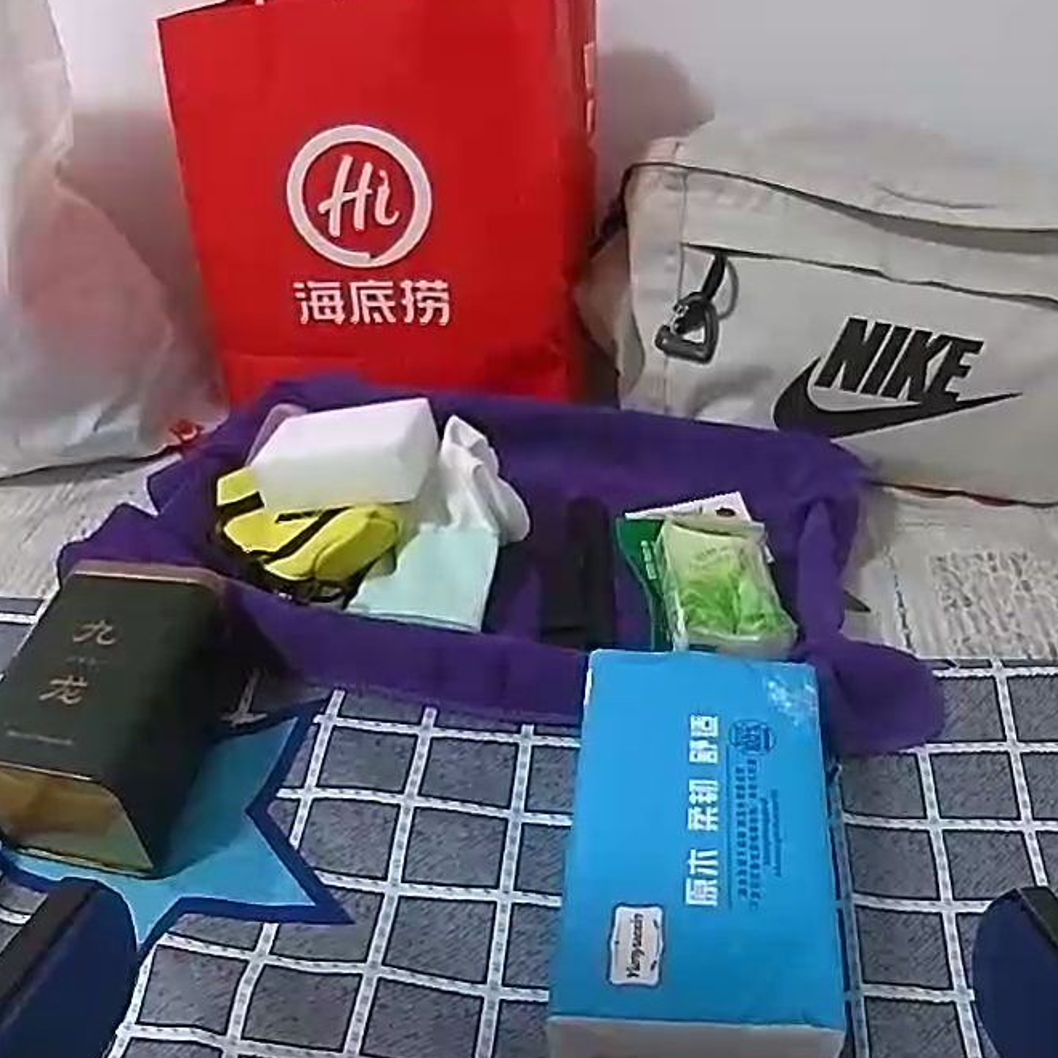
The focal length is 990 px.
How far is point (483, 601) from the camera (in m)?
0.460
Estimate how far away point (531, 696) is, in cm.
41.5
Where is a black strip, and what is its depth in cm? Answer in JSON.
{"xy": [577, 566], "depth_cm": 49.9}
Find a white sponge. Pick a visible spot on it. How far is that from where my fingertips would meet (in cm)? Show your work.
Where the fingertips would meet: pixel (564, 878), depth ~ 12.9 cm
White sponge: pixel (340, 451), depth ~ 45.7 cm
Forward = object depth - fingertip depth = 45.7 - 12.9 = 32.8 cm
Right of the fingertips ~ -10.4 cm
Down from the fingertips ~ -11.0 cm
Distance = sqrt(forward**2 + right**2 + down**2) = sqrt(32.8**2 + (-10.4)**2 + (-11.0)**2) = 36.1 cm
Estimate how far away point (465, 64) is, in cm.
45.8
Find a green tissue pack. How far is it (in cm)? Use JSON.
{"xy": [717, 582], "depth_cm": 43.1}
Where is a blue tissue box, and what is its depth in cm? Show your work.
Position in the image: (706, 848)
Opposite edges: (563, 866), (838, 888)
Size in the image = sqrt((838 - 563)**2 + (888 - 866)**2) = 276 px
Physical size ~ 8.7 cm
Distance from the camera = focal length * physical size / size in the image = 990 * 8.7 / 276 = 31.2 cm
